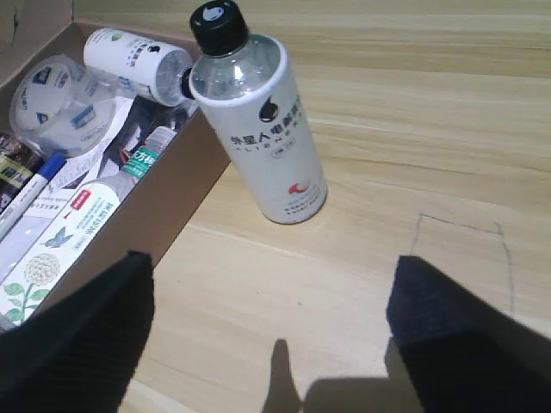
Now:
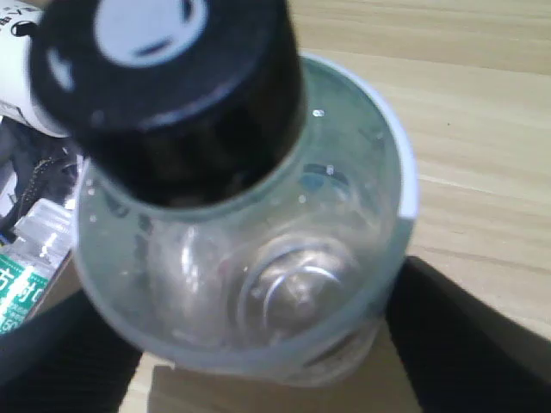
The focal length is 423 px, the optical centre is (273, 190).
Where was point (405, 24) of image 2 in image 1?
[363, 49]
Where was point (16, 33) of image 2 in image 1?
[150, 50]
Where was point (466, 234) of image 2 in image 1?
[380, 152]
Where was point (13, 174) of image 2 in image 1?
[138, 127]
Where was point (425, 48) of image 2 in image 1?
[373, 62]
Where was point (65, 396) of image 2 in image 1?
on the gripper
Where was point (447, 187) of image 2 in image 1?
[374, 130]
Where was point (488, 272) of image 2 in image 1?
[389, 168]
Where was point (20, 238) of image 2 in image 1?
[148, 142]
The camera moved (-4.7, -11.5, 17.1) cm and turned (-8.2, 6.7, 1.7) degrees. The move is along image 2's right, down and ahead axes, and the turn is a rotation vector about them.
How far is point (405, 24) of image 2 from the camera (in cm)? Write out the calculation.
Same point in image 1: (363, 49)
Lens distortion: small
Corrected for the turn = (363, 49) rotated by (8.2, -6.7, -1.7) degrees = (311, -21)
Disparity in x = 311 - 405 = -94 px
Pixels from centre = 311 - 273 = 38 px
Depth = (focal length * move right - pixels from centre * move ahead) / disparity = (423 * (-4.7) - 38 * 17.1) / (-94) = (-1988.1 - 649.8) / (-94) = -2637.9 / (-94) = 28.1 cm
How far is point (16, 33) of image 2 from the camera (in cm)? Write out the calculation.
Same point in image 1: (150, 50)
Lens distortion: small
Corrected for the turn = (150, 50) rotated by (8.2, -6.7, -1.7) degrees = (79, -24)
Disparity in x = 79 - 16 = 63 px
Pixels from centre = 79 - 273 = -194 px
Depth = (focal length * move right - pixels from centre * move ahead) / disparity = (423 * (-4.7) - (-194) * 17.1) / 63 = (-1988.1 - (-3317.4)) / 63 = 1329.3 / 63 = 21.1 cm
